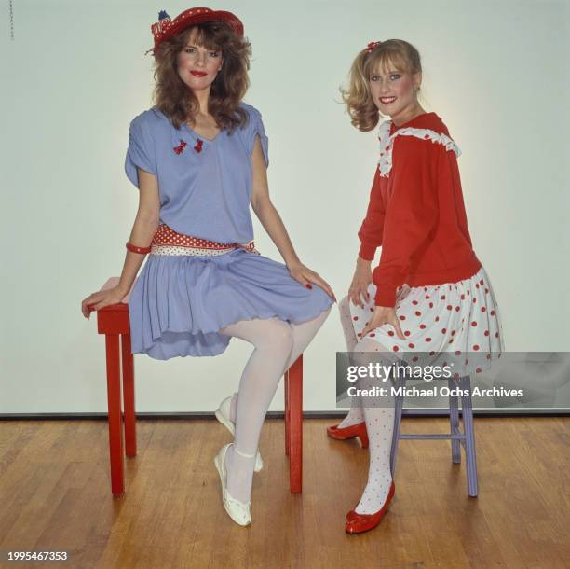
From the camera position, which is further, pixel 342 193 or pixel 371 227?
pixel 342 193

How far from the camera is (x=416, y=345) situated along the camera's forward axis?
2980mm

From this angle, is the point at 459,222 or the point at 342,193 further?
the point at 342,193

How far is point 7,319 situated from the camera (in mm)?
4066

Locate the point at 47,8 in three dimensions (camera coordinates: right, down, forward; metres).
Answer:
(-0.90, -1.05, 3.88)

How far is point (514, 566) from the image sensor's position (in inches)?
106

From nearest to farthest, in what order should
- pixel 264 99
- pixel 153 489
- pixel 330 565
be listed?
pixel 330 565, pixel 153 489, pixel 264 99

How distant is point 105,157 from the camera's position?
13.1 ft

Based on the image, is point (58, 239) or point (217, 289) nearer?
point (217, 289)

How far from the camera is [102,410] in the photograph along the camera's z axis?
12.9ft

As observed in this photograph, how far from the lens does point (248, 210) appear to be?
10.3 feet

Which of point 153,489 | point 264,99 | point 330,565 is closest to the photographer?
point 330,565

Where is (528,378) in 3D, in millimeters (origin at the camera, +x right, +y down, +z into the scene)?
(975, 375, 4082)

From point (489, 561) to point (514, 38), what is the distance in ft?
6.94

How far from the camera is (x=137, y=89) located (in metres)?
3.96

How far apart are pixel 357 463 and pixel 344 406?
1.81 ft

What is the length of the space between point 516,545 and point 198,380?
5.36 feet

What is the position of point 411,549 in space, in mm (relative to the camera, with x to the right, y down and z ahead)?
(345, 724, 2787)

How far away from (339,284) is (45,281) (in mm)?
1173

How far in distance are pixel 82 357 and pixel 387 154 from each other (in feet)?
5.47

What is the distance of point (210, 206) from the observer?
9.94 feet

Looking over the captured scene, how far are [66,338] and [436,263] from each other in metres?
1.72

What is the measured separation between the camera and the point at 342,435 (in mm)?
3637
